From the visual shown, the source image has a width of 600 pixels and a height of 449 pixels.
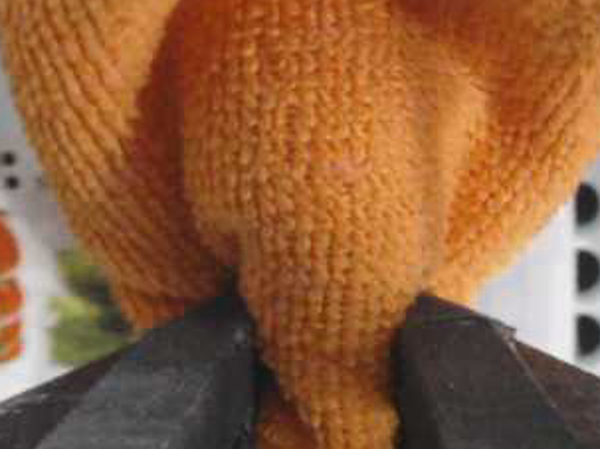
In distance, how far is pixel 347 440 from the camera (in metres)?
0.14

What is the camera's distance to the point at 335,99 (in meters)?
0.14

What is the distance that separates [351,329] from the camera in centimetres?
13.7

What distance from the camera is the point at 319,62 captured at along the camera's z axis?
0.14 meters

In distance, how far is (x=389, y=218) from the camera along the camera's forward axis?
0.447 feet

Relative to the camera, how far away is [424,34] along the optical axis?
0.466ft
